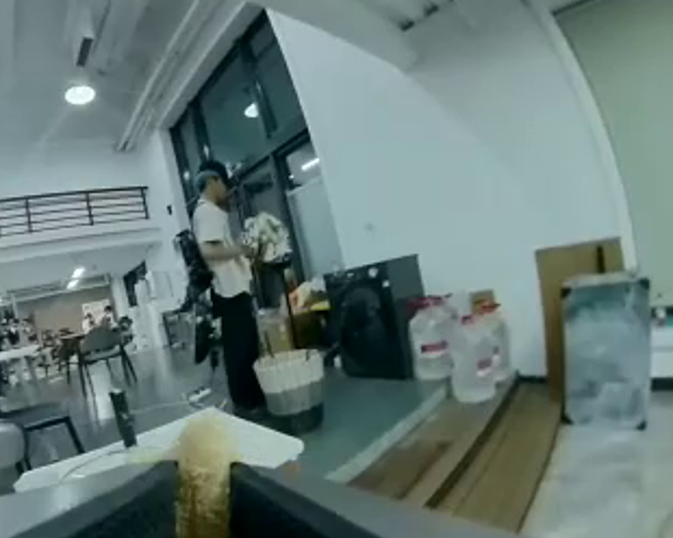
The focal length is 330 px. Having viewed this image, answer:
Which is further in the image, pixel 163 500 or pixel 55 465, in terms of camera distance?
pixel 55 465

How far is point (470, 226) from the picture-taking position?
267.5 centimetres

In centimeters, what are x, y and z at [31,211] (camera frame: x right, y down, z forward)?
(-507.6, -121.2, 398.6)

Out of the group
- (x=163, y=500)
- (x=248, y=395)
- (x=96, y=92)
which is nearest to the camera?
(x=163, y=500)

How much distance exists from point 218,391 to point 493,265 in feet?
7.97

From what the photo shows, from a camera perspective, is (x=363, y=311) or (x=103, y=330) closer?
(x=363, y=311)

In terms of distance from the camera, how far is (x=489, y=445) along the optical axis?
1.63 meters

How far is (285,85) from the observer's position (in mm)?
3824

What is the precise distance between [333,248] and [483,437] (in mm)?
2541

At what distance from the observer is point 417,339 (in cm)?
226.6

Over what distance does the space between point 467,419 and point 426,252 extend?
56.87 inches

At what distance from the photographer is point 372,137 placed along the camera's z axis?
3026 millimetres

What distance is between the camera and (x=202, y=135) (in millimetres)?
4931

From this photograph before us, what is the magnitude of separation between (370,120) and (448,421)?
247.3 cm

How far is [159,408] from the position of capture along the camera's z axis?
2.23 m

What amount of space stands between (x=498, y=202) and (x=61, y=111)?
6.21 meters

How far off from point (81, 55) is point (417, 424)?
5.38 metres

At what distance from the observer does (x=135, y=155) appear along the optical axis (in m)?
5.69

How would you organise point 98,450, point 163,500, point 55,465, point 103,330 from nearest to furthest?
1. point 163,500
2. point 55,465
3. point 98,450
4. point 103,330

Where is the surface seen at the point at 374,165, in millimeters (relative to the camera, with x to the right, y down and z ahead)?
(364, -917, 3065)

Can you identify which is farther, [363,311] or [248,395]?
[363,311]

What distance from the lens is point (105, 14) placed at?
9.612 ft

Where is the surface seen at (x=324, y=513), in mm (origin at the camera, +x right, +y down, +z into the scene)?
(1, 58, 69)
